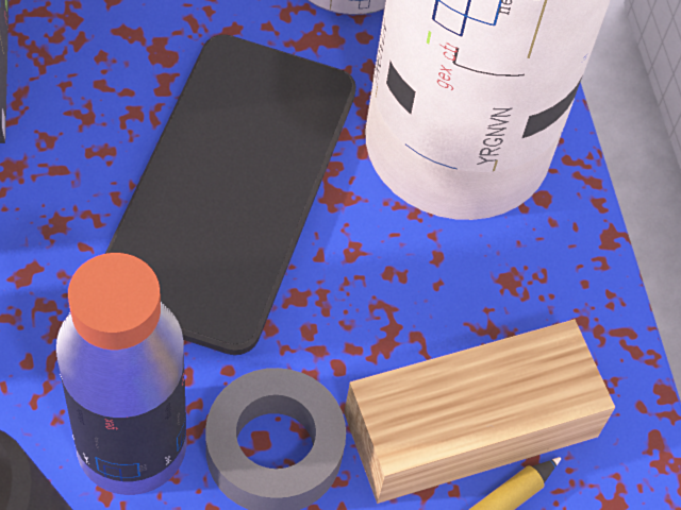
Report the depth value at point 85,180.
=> 66 cm.
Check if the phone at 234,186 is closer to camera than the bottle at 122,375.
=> No.
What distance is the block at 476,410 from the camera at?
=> 59 cm.
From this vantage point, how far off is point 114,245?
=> 64 cm.
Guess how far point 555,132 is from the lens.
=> 64 cm.
